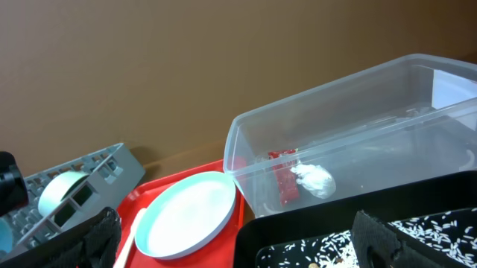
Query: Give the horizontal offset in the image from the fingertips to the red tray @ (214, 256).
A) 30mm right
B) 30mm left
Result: B
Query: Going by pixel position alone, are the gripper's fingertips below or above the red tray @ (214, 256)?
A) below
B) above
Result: B
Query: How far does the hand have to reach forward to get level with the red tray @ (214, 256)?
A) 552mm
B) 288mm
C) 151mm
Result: C
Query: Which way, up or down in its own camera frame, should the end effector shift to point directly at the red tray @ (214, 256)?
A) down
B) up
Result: A
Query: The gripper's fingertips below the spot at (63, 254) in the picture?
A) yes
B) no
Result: B
